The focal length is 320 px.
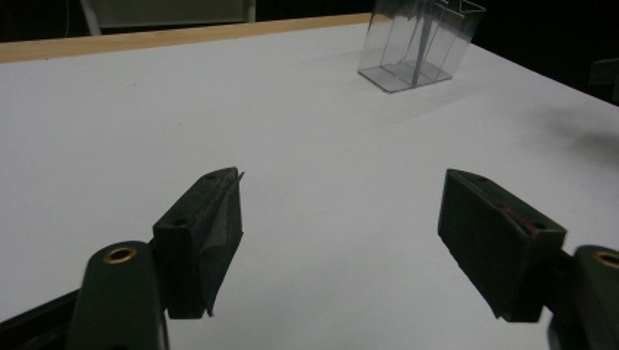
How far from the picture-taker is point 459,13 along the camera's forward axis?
336mm

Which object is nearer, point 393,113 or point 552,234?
point 552,234

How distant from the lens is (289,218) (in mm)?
209

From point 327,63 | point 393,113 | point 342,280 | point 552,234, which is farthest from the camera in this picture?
point 327,63

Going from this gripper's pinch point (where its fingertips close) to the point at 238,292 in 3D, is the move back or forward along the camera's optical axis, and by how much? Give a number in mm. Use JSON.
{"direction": "forward", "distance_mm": 53}

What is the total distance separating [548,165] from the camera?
12.06 inches

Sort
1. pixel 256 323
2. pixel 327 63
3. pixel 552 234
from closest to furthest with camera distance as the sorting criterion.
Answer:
pixel 552 234 → pixel 256 323 → pixel 327 63

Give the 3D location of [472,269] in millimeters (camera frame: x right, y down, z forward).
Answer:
(43, 25, 84)

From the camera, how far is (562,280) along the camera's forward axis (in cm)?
6.5

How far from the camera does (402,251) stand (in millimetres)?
204

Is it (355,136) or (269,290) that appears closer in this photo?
(269,290)

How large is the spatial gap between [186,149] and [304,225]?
0.110 metres

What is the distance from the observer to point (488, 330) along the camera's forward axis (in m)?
0.174

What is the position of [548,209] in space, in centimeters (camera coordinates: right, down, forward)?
(19.6, 2.8, 25.9)

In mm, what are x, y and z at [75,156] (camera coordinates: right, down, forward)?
(-162, -13, 217)

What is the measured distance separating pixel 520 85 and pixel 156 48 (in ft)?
1.575

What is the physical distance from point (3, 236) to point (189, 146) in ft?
0.386

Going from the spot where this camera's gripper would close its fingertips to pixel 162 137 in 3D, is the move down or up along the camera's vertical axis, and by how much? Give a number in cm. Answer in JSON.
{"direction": "up", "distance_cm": 3.7}

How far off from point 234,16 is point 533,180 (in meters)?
1.757

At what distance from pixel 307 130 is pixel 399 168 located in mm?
87

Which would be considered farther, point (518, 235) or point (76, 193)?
point (76, 193)

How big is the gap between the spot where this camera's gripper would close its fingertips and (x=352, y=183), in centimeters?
13.3

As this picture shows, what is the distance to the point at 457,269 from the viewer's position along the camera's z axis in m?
0.201

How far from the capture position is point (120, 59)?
32.7cm

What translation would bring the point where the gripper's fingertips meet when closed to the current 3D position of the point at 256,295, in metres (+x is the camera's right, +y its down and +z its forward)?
(-0.038, 0.056, 0.054)

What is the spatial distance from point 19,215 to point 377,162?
241mm

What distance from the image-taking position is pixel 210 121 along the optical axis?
0.893ft
